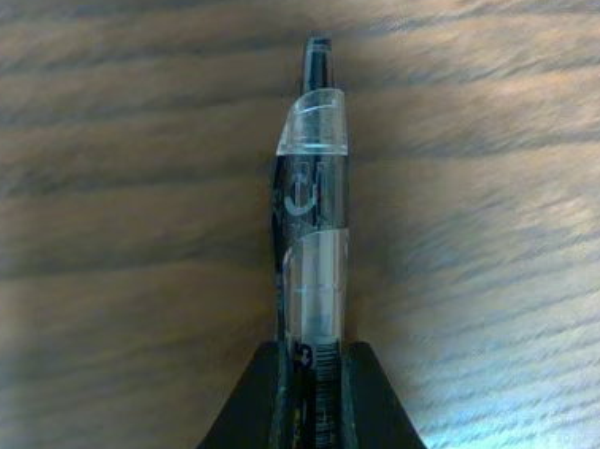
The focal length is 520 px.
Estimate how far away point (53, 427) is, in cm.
9.6
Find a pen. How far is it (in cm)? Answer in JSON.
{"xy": [311, 156], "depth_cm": 8.6}
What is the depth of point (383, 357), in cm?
9.9
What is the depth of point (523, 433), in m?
0.10
